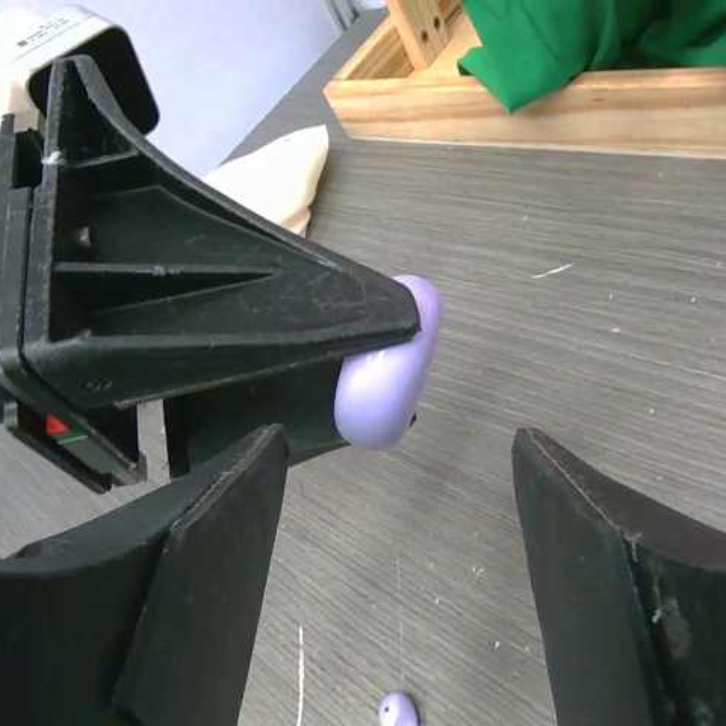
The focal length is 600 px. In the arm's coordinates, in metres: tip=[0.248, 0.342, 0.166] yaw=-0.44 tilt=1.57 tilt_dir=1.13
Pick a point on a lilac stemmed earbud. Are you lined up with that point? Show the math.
Lilac stemmed earbud: at (381, 381)
Where the gripper would land, going straight down: (397, 441)
Gap right in the picture ≈ 0.002 m
Gap up in the picture ≈ 0.008 m
Picture right, in the arm's axes = (cos(yaw), sin(yaw)) = (cos(-0.44), sin(-0.44)) = (0.905, -0.426)
Picture up, in the arm's axes = (-sin(yaw), cos(yaw)) = (0.426, 0.905)
Move = gap right × picture right + gap up × picture up = 0.002 × (0.905, -0.426) + 0.008 × (0.426, 0.905) = (0.005, 0.006) m
New position = tip + move = (0.248, 0.342) + (0.005, 0.006) = (0.253, 0.348) m
Length of the move = √(0.005² + 0.006²) = 0.008 m
Lined up (within 0.02 m)? 0.008 < 0.02, so yes
